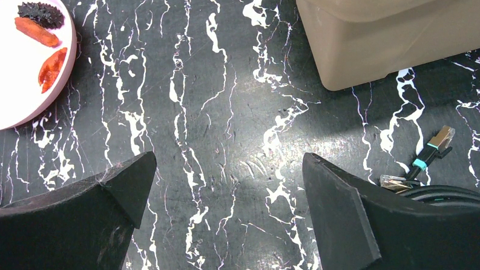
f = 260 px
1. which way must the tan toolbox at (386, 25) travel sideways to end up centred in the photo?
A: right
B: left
B
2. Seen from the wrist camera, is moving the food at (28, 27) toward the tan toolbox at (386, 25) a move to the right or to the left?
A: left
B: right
B
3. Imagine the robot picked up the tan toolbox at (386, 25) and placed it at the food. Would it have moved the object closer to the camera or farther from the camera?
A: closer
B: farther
B
